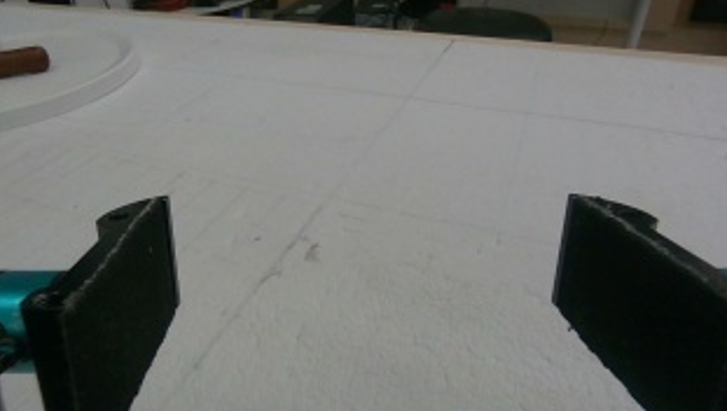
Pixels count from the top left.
<question>Report the depth value at the spot at pixel (396, 54).
(A) 7.1 inches (B) 15.9 inches (C) 10.6 inches (D) 23.7 inches</question>
<answer>(B)</answer>
<question>Report the depth value at the spot at pixel (19, 22).
(A) 9.7 inches (B) 43.3 inches (C) 20.5 inches</question>
<answer>(C)</answer>
<question>Report the depth value at the spot at pixel (723, 45).
(A) 53.0 inches (B) 88.9 inches</question>
<answer>(B)</answer>
<question>Report the depth value at the spot at pixel (447, 10).
(A) 52.8 inches (B) 89.9 inches</question>
<answer>(A)</answer>
<question>Report the depth value at the spot at pixel (78, 47).
(A) 31.1 inches (B) 15.8 inches</question>
<answer>(B)</answer>
